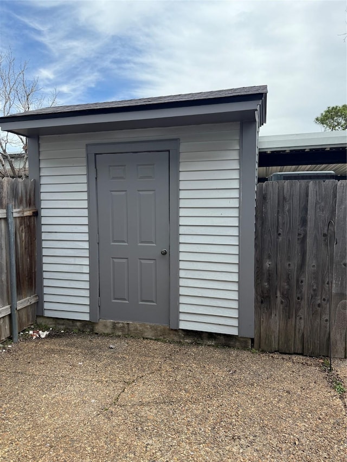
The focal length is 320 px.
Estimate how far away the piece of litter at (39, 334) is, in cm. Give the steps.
Endpoints: (28, 333), (49, 332)
True size ≈ 25.6 cm
Size in the image = √((49 - 28)² + (333 - 332)²) = 21 px
Depth = focal length × true size / size in the image = 320 × 25.6 / 21 = 390.1 cm
